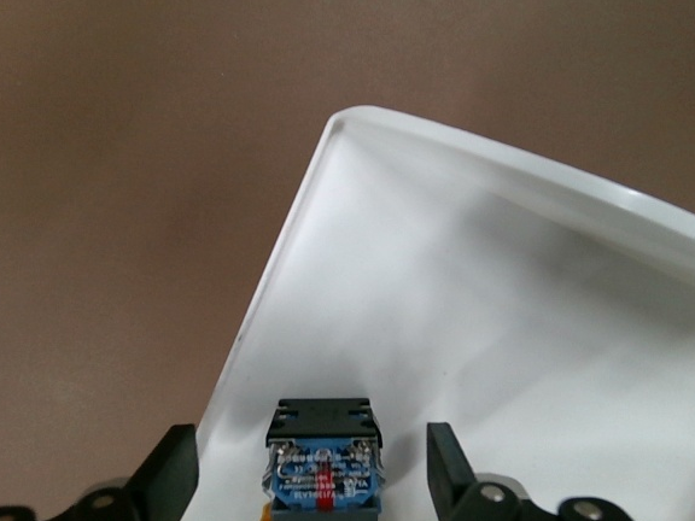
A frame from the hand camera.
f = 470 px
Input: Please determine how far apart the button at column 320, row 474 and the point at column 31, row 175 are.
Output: 34.4 cm
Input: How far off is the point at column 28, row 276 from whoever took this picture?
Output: 36.4 cm
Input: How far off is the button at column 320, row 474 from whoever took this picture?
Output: 13.7 cm
